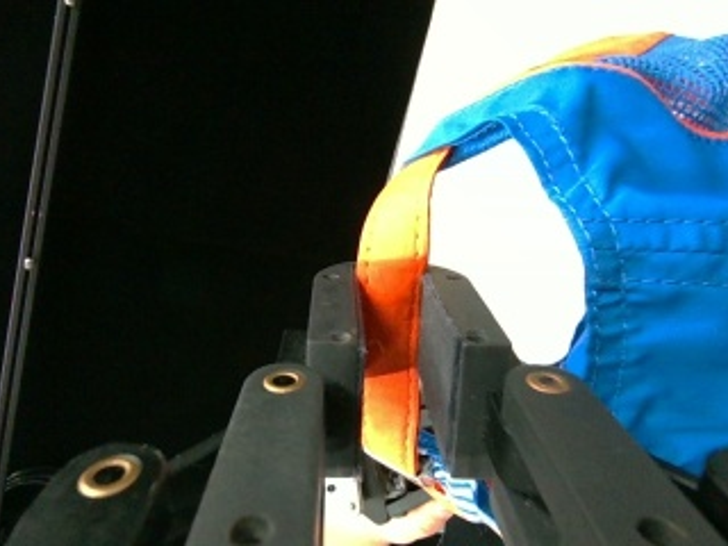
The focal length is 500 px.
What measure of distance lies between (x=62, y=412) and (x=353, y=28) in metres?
1.15

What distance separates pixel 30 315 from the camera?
39.62 inches

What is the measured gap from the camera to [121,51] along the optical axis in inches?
38.52

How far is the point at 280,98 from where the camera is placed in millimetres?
1146

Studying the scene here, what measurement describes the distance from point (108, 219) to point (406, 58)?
816 mm

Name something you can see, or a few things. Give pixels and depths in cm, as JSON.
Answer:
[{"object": "orange strap", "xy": [387, 342], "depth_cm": 11.6}]

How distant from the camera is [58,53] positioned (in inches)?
36.24

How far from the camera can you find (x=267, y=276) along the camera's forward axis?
1.27 m

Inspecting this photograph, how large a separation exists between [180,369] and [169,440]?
0.684 feet

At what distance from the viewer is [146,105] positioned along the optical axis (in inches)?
40.47

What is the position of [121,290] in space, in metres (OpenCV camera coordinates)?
(-0.560, 0.039, 1.115)

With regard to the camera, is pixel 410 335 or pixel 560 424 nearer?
pixel 560 424

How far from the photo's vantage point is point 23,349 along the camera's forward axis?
1.02m

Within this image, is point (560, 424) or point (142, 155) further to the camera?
point (142, 155)

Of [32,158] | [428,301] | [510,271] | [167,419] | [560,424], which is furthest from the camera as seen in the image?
[167,419]

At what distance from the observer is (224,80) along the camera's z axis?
108.1 centimetres

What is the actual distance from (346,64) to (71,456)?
117.2 cm

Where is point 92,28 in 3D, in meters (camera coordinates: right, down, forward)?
(-0.535, -0.482, 0.945)
